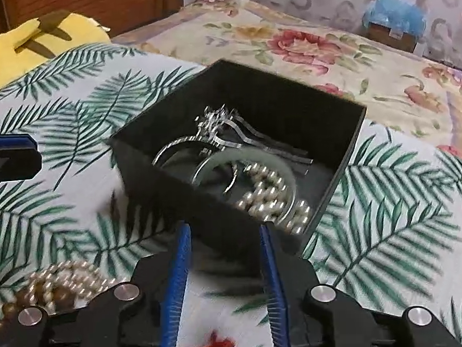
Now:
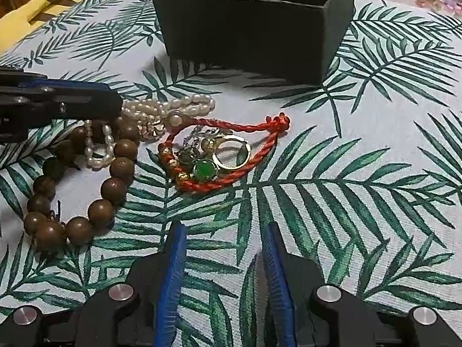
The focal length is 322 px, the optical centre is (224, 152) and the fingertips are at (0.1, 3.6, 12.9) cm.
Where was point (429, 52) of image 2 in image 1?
[423, 226]
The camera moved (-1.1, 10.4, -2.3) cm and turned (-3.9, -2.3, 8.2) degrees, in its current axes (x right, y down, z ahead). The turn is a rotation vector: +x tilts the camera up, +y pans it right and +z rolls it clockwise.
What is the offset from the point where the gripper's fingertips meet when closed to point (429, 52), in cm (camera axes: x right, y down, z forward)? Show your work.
Match in image 1: (423, 226)
Lens distortion: too large to triangulate
Estimated depth ≈ 22.1 cm
Right of the camera ≈ 17.2 cm
Down from the camera ≈ -8.4 cm
From the fingertips = (right, down, depth) - fingertips = (17.2, -8.4, 22.1) - (0.1, 3.6, 12.9) = (17.1, -12.0, 9.2) cm
Is that point where the fingertips would close? no
